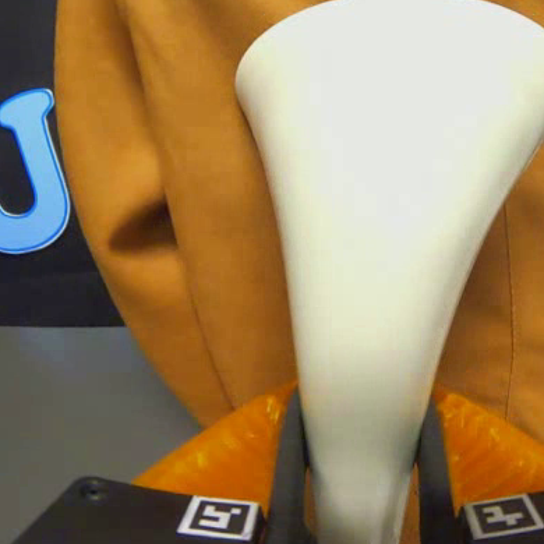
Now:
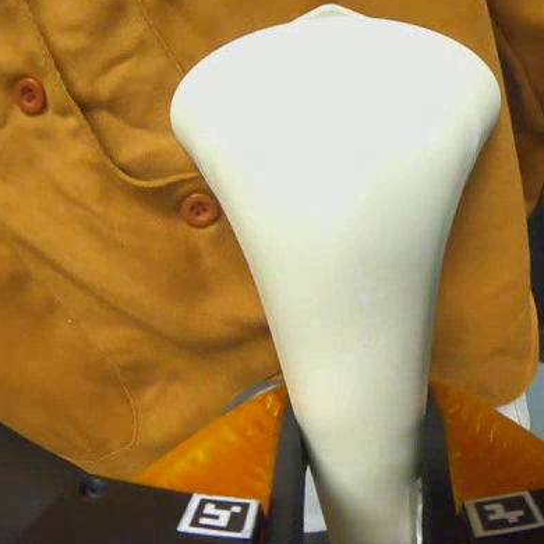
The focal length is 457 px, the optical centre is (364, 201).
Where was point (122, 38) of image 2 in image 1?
out of view
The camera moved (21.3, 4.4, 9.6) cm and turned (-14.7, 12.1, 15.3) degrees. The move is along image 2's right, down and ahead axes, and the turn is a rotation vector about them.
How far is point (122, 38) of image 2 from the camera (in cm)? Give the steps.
Match in image 1: out of view, so can't triangulate
Depth by eye ≈ 13.1 cm
